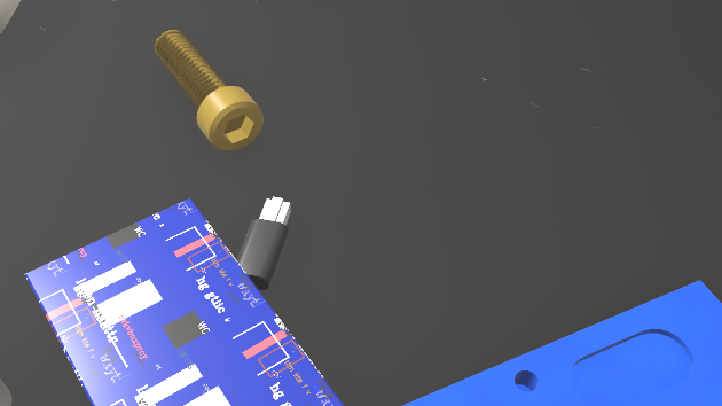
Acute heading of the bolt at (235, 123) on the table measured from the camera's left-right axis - 57°
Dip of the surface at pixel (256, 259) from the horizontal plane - 1°
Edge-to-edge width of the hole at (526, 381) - 0.4 inches
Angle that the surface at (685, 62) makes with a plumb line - 90°
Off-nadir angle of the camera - 42°
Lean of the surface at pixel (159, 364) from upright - 90°
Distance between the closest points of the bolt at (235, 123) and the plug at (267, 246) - 1.8 inches
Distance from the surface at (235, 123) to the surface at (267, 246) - 3.3 inches
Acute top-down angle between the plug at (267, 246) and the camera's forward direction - 11°
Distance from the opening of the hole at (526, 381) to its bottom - 0.5 inches
